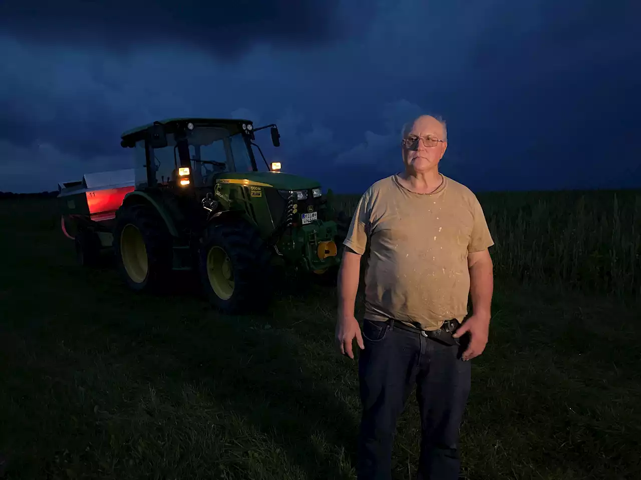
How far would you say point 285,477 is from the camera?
242 centimetres

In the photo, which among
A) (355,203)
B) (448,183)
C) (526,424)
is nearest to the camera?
(448,183)

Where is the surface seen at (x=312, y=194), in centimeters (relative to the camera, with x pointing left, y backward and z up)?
(9, -557, 54)

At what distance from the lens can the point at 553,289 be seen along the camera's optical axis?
5.81 m

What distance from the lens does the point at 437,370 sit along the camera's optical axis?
76.2 inches

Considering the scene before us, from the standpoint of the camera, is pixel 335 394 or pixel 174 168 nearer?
pixel 335 394

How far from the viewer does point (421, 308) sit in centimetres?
188

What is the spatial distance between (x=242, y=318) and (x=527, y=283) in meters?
3.65

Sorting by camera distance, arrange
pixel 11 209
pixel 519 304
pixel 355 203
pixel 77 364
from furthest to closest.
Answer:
pixel 11 209, pixel 355 203, pixel 519 304, pixel 77 364

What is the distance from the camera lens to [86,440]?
275 cm

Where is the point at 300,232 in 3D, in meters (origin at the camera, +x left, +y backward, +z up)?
(0.22, -5.23, 0.08)

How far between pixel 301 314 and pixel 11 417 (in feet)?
9.05

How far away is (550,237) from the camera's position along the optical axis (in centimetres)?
698

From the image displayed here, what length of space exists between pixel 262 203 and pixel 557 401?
11.5 ft

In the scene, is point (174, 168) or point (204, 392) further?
point (174, 168)

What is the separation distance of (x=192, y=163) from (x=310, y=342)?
2.83 meters

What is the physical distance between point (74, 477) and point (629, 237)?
6668 millimetres

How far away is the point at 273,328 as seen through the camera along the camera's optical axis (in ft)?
15.6

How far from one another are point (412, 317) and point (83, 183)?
9.43 metres

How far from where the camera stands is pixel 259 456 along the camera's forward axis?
254cm

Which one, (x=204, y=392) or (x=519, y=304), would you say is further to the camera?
(x=519, y=304)

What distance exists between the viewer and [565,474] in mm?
2486

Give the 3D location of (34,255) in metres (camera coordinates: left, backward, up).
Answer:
(6.22, -10.32, -0.34)
